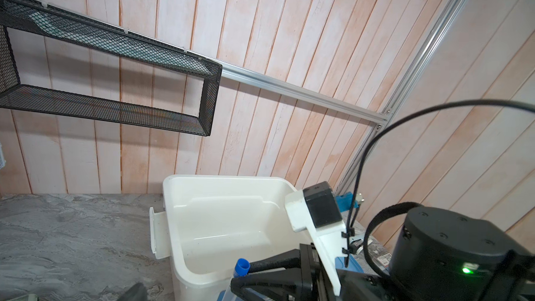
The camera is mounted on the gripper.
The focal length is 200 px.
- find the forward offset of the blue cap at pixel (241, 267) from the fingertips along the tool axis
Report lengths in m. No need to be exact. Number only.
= 0.10
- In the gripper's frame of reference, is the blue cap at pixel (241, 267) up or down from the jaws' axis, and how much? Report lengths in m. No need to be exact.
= down 0.10
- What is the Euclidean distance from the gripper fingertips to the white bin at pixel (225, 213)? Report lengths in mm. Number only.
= 428
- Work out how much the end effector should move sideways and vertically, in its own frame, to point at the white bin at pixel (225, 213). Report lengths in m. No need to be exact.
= left 0.04, down 0.22
